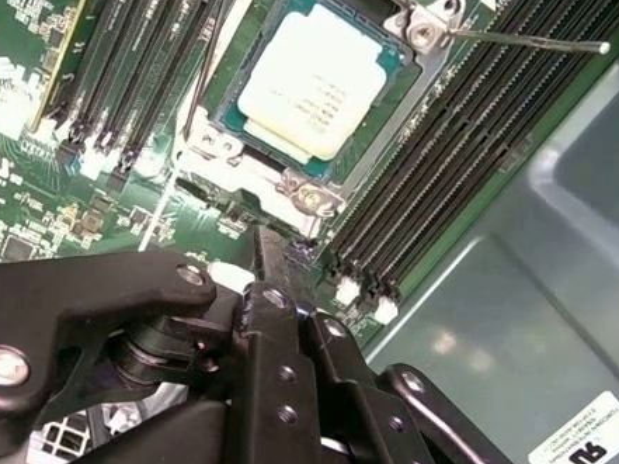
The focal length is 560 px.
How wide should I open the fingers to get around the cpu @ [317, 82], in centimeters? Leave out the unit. 4.4
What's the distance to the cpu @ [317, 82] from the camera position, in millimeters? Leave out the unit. 197
